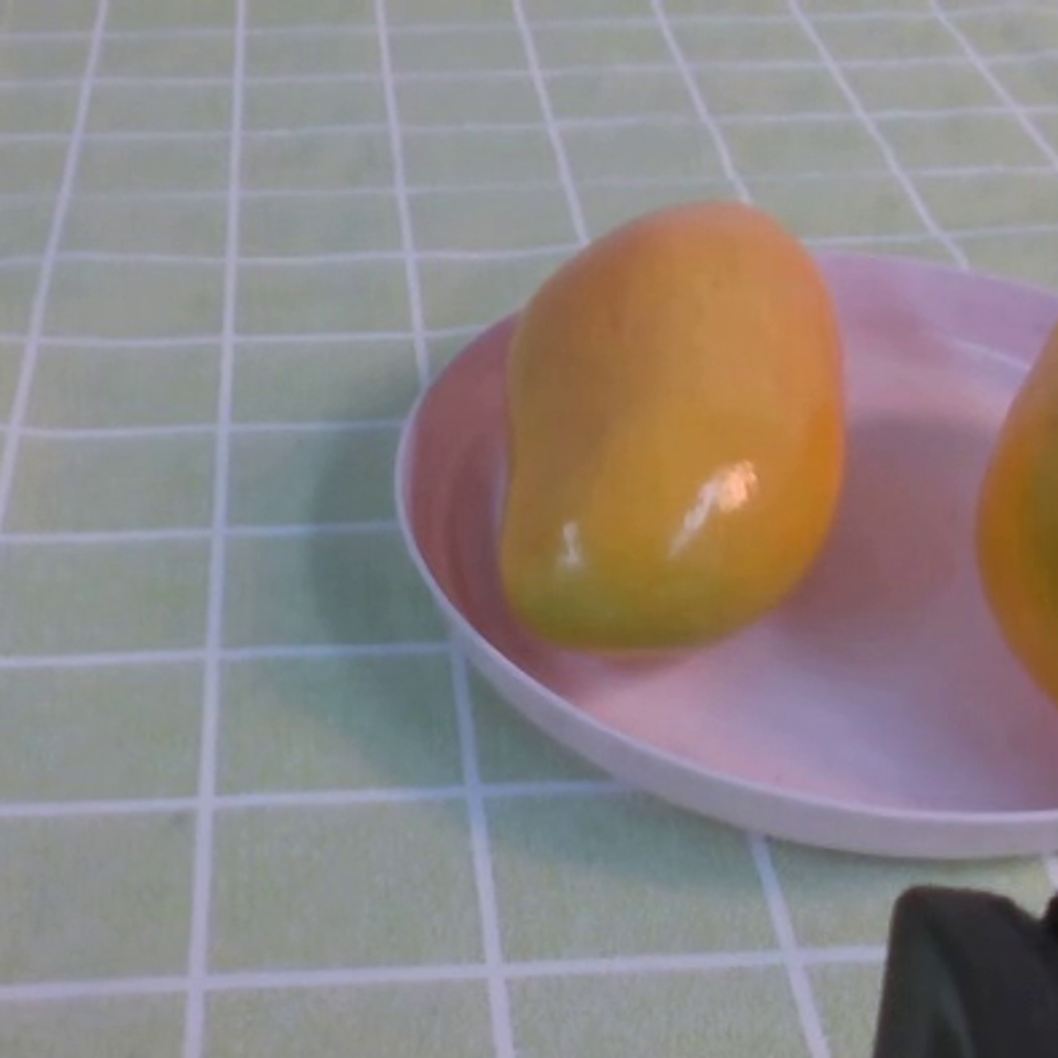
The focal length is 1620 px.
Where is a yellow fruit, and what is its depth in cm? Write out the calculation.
Location: (678, 430)
Edge pixels: (508, 426), (844, 426)
Size in the image = 844 - 508 = 336 px
Real size ≈ 6.1 cm
Distance from the camera = focal length * real size / size in the image = 1620 * 6.1 / 336 = 29.4 cm
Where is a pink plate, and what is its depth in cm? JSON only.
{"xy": [868, 723], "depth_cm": 29.7}
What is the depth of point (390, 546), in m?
0.34
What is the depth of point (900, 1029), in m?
0.10
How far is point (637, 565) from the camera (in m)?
0.27
